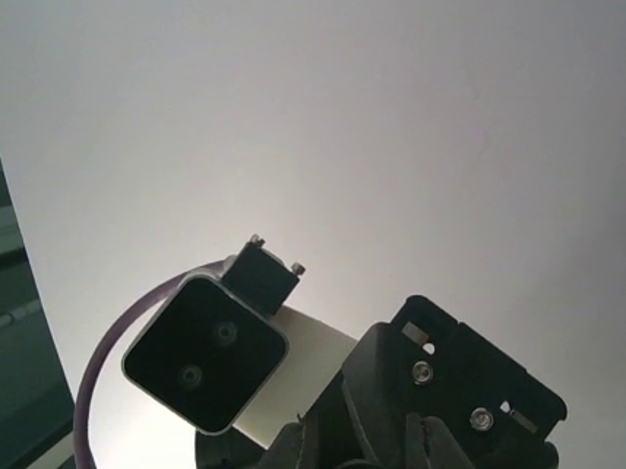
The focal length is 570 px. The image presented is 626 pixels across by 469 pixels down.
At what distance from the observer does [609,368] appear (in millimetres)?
685

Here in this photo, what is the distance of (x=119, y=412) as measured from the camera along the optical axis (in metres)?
0.83

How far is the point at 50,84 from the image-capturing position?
0.81m

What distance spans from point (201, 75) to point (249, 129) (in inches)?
3.64

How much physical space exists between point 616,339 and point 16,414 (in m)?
0.90

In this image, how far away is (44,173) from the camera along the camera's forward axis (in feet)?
2.75

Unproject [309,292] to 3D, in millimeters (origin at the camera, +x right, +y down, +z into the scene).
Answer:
(-4, 78, 767)

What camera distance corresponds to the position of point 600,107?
0.63 meters

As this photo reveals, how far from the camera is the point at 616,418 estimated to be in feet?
2.28

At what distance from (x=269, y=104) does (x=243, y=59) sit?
0.07 m

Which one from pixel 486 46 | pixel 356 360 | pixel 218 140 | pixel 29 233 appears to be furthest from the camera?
pixel 29 233

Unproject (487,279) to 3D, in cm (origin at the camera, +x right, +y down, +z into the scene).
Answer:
(21.8, 5.7, 70.2)

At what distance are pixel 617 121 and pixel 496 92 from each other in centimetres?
13.9

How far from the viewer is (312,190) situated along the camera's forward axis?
73.7 centimetres

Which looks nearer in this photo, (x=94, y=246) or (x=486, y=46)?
(x=486, y=46)

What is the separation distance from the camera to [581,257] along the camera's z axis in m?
0.67

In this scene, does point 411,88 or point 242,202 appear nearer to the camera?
point 411,88

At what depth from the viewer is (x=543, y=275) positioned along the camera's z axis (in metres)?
0.68

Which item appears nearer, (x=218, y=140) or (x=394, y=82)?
(x=394, y=82)

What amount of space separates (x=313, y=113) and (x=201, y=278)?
0.55 metres

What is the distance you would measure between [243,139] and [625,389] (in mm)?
577

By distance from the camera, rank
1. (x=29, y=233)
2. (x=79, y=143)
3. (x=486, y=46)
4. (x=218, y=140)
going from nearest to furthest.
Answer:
1. (x=486, y=46)
2. (x=218, y=140)
3. (x=79, y=143)
4. (x=29, y=233)

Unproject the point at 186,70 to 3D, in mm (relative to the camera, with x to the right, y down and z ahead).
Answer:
(-161, -210, 748)
